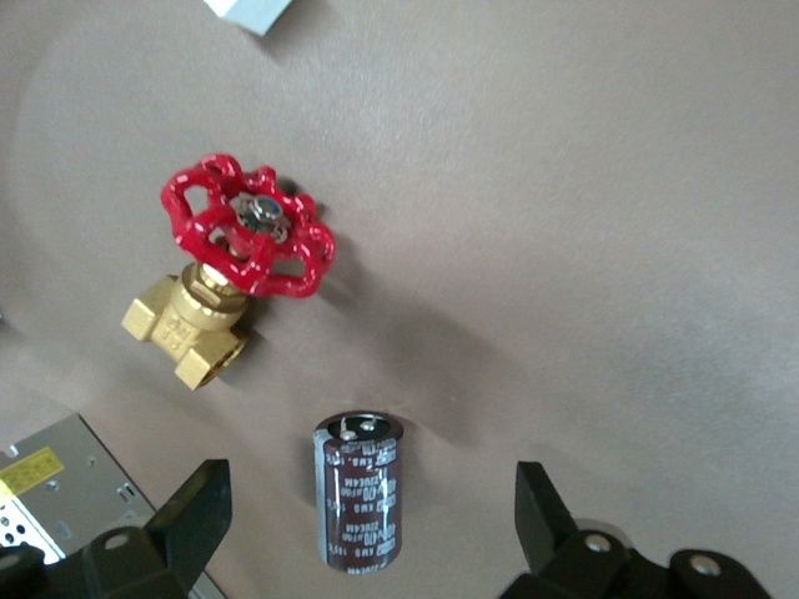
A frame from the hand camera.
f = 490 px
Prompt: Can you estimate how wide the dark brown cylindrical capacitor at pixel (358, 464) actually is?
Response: approx. 1.1 inches

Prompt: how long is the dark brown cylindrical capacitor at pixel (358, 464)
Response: approx. 2.1 inches

